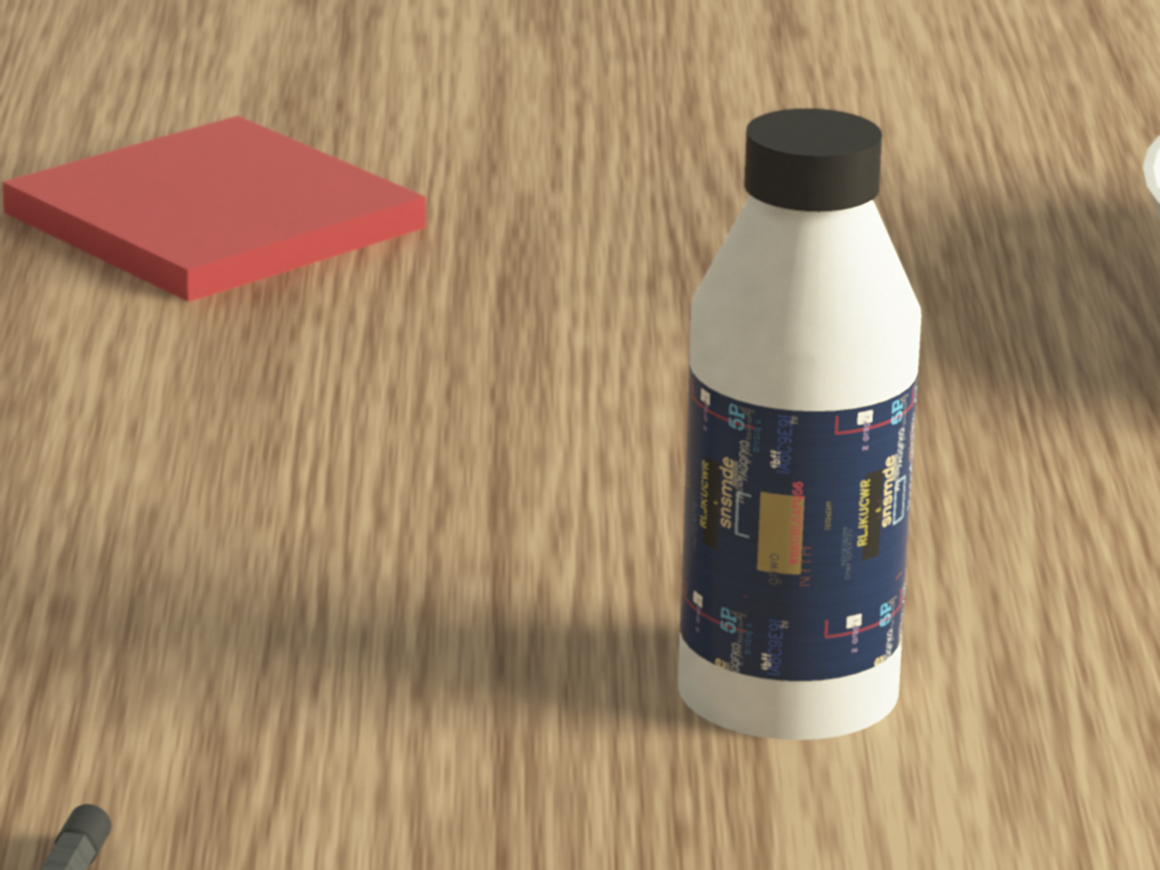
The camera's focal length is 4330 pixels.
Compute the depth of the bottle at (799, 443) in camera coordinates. Roughly 95.4 cm.
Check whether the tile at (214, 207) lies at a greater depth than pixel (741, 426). Yes.
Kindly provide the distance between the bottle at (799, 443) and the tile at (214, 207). Roughly 34.0 cm.
